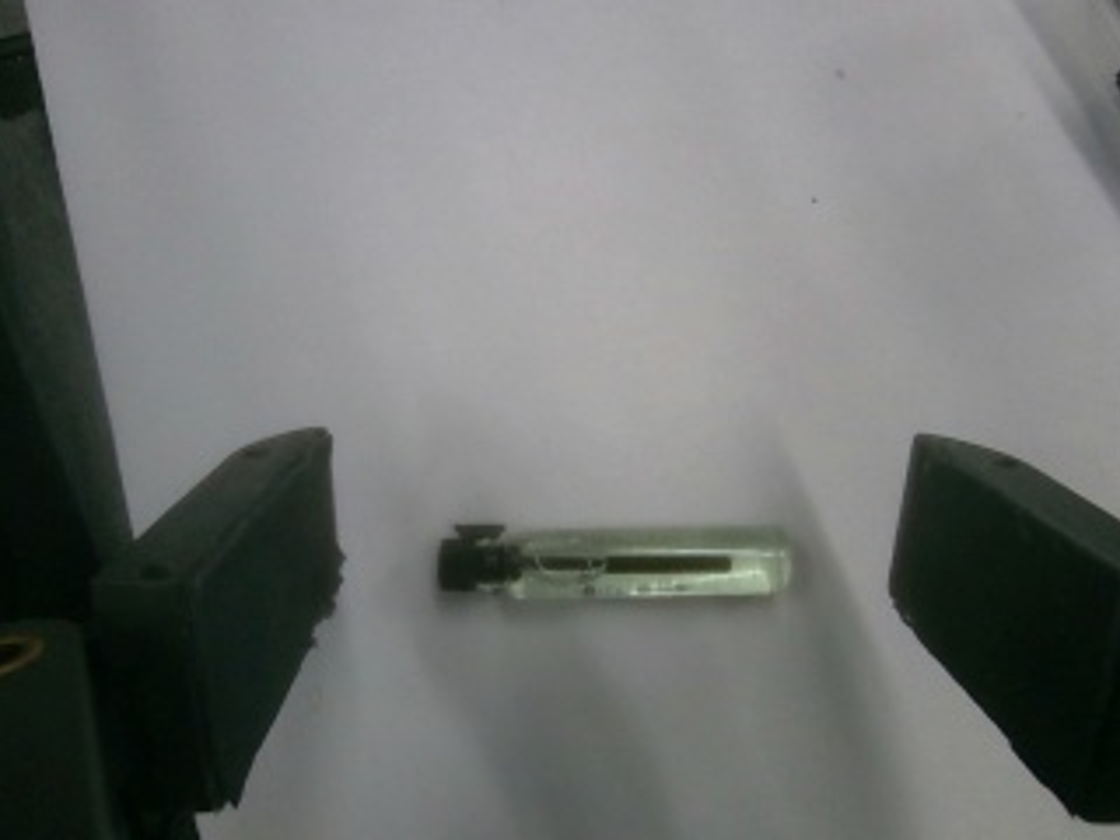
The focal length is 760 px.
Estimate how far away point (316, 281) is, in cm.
13.2
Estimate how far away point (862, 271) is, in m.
0.130
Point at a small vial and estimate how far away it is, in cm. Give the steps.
Position in the image: (645, 561)
Edge pixels: (439, 560), (789, 565)
Apparent span = sqrt((789 - 439)^2 + (565 - 560)^2) = 350 px
Actual span: about 5.3 cm
Distance = focal length * actual span / apparent span = 760 * 5.3 / 350 = 11.5 cm
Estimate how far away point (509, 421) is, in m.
0.125
